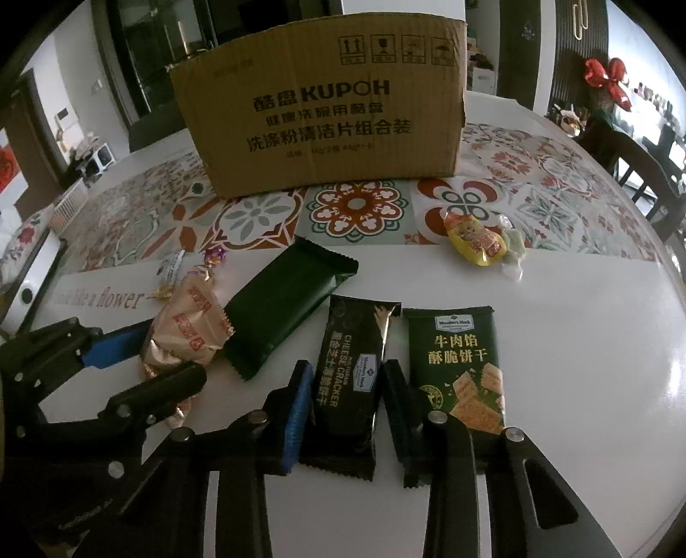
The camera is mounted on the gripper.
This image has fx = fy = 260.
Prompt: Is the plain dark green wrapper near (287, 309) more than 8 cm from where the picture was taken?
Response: yes

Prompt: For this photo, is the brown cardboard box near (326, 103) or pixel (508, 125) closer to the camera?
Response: the brown cardboard box near (326, 103)

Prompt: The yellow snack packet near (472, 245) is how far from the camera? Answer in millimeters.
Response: 149 mm

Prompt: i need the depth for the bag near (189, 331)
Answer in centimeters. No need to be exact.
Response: 11 cm

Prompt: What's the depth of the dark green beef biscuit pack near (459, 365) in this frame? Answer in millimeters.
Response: 113 mm

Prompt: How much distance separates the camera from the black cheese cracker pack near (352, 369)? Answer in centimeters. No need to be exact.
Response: 12 cm

